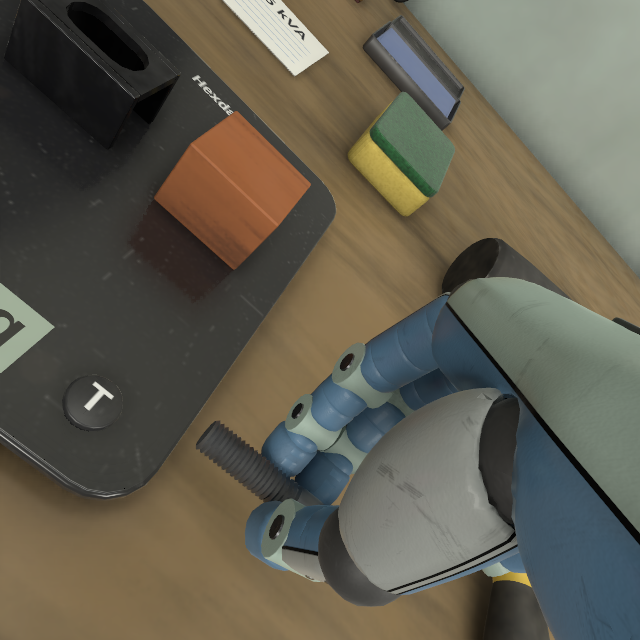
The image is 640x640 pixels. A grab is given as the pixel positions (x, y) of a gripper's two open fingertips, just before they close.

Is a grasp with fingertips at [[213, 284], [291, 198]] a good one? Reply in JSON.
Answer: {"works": true}

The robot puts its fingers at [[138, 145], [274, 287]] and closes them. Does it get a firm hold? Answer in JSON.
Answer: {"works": true}

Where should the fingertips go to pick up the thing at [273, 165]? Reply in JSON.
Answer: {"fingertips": [[164, 147], [279, 256]]}

